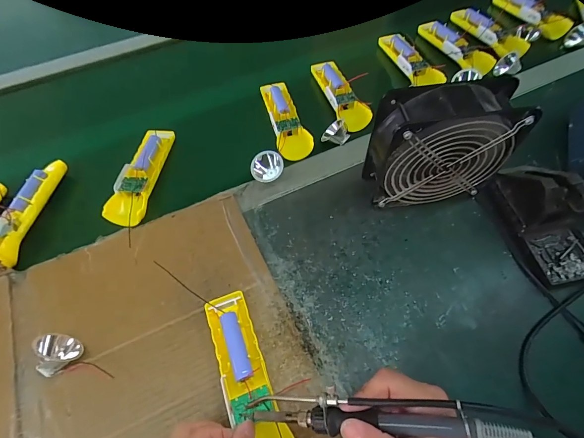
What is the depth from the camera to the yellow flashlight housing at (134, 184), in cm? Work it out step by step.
Edge pixels: (163, 130), (117, 225)
Real span across the view ≈ 14.5 cm
Apparent span = √((163 − 117)² + (225 − 130)²) = 106 px
Focal length ≈ 330 px
Depth = focal length × real span / apparent span = 330 × 14.5 / 106 = 45.1 cm
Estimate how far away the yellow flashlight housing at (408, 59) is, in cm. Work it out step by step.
Edge pixels: (384, 35), (433, 84)
Real span across the view ≈ 11.0 cm
Apparent span = √((433 − 384)² + (84 − 35)²) = 69 px
Depth = focal length × real span / apparent span = 330 × 11.0 / 69 = 52.6 cm
